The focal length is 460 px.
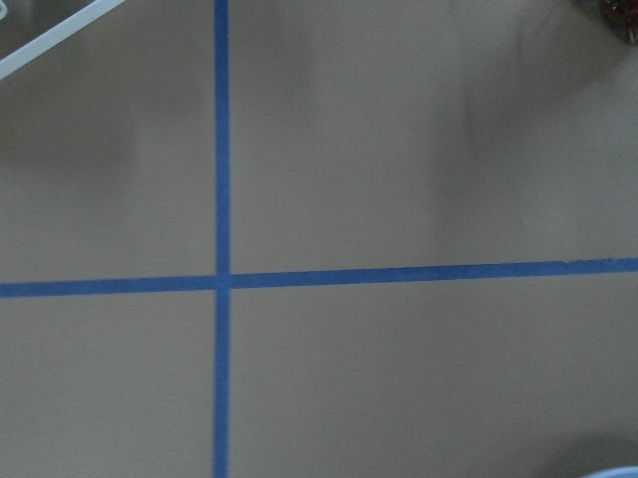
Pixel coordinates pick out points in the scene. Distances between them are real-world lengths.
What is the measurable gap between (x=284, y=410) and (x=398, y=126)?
8.17 inches

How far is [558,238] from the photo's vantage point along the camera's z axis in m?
0.32

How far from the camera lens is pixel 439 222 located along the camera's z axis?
31.8 centimetres

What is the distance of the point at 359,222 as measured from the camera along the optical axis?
317 mm

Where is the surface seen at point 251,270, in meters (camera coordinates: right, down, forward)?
(-0.046, 0.019, 0.313)

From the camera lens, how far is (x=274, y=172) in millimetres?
319

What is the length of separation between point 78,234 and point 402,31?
26.6 centimetres

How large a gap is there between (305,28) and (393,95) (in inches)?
3.10

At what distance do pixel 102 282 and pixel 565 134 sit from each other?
33.5cm

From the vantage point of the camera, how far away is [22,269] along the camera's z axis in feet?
1.02

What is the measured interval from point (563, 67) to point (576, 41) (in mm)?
22

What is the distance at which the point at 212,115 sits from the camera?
0.32 metres

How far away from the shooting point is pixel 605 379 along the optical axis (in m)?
0.31

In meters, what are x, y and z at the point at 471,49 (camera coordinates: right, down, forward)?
(0.108, -0.137, 0.330)

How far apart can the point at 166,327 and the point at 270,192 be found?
0.373 ft

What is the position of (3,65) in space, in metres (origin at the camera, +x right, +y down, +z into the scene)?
(-0.216, -0.121, 0.315)

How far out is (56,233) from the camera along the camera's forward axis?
1.028 ft

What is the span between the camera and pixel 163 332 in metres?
0.31
